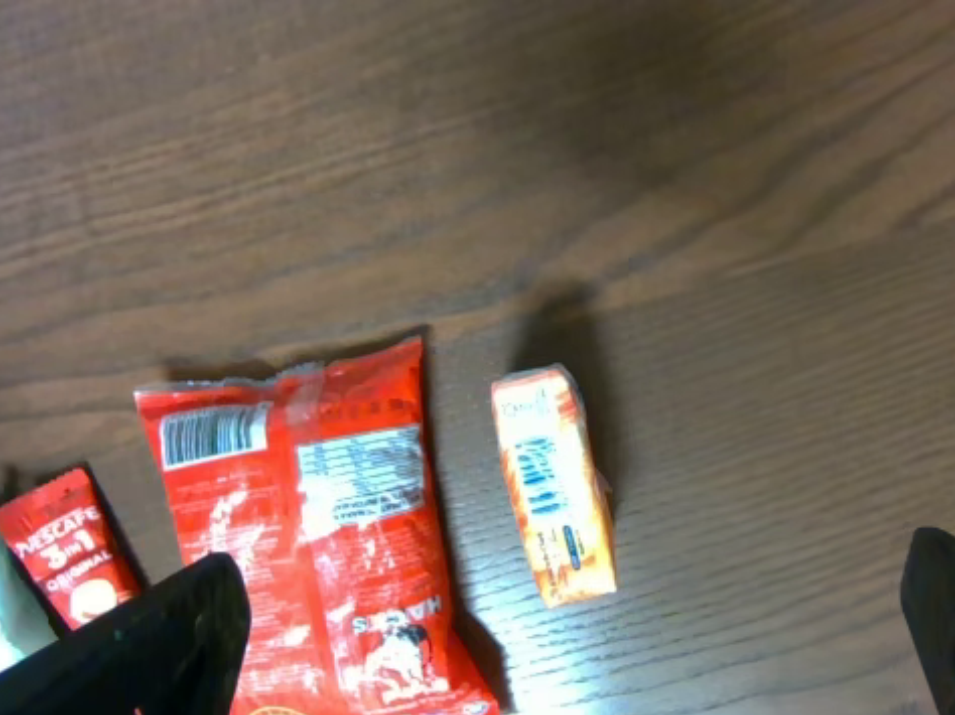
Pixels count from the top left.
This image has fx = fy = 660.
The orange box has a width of 28 mm.
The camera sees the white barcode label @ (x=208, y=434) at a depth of 235 mm.
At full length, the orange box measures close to 76 mm.
